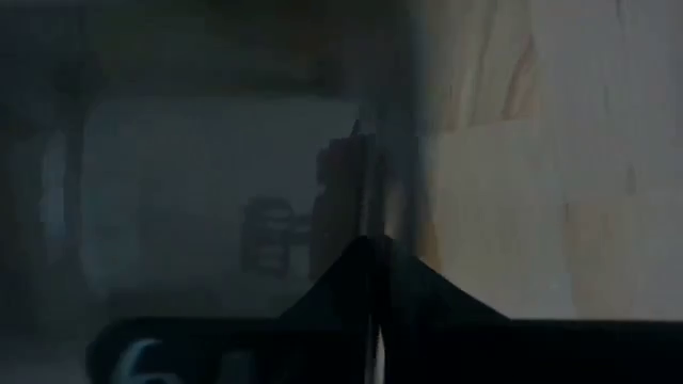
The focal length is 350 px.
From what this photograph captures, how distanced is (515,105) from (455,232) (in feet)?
0.179

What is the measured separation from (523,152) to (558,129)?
16 mm

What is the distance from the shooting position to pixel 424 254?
0.454 ft

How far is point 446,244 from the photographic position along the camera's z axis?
5.47 inches

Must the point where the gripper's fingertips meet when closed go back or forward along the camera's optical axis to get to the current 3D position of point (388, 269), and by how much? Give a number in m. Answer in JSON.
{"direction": "back", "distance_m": 0.025}

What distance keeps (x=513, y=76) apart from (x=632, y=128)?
49 millimetres

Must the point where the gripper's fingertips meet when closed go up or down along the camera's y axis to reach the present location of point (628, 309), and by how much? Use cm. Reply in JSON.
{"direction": "down", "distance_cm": 2.6}

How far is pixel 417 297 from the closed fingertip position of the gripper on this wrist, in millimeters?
42

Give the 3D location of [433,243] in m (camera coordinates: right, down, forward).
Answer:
(0.036, 0.020, 0.139)

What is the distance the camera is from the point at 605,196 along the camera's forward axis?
13.2 cm

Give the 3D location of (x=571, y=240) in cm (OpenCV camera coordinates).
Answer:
(8.9, 1.8, 13.5)

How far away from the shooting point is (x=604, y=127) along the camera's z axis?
0.131 meters

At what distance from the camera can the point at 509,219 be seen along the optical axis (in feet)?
0.447

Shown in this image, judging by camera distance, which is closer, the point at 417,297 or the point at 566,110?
the point at 417,297

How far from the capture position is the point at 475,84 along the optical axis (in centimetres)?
13.4

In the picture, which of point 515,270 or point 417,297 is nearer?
point 417,297

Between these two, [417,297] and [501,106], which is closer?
[417,297]

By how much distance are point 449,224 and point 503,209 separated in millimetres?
22

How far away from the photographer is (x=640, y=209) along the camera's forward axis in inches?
5.17

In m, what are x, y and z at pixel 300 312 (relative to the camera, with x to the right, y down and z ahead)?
(-0.008, 0.021, 0.061)

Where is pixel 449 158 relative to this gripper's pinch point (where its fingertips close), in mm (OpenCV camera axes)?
(32, -34, 27)

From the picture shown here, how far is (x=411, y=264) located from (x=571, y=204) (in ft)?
0.292

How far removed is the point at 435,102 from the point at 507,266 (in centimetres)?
7.1

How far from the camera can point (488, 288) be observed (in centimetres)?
13.8

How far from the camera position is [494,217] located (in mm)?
137
